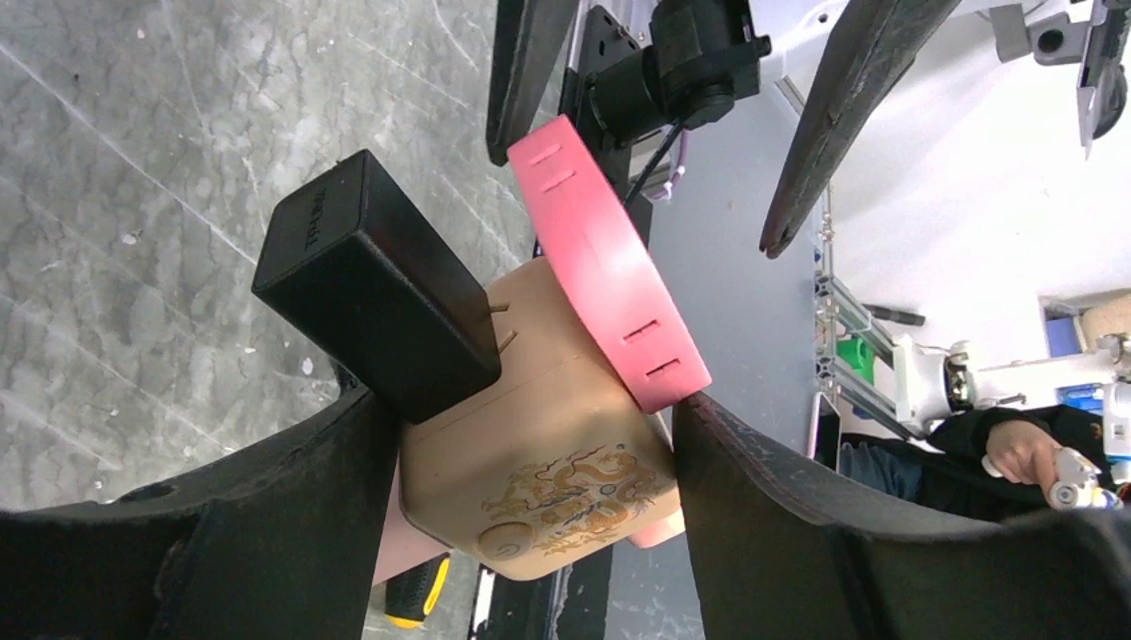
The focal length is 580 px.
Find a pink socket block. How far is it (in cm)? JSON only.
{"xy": [595, 250], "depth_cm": 10.8}
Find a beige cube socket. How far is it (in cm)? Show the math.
Position in the image: (539, 470)
Edges: (412, 521), (615, 375)
Size in pixels = sqrt((615 - 412)**2 + (521 - 375)**2) = 250 px
True size ~ 5.5 cm
Distance = focal length * true size / size in pixels = 580 * 5.5 / 250 = 12.8 cm
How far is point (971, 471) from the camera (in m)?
0.952
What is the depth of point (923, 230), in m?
1.545
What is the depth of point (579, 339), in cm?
13.0
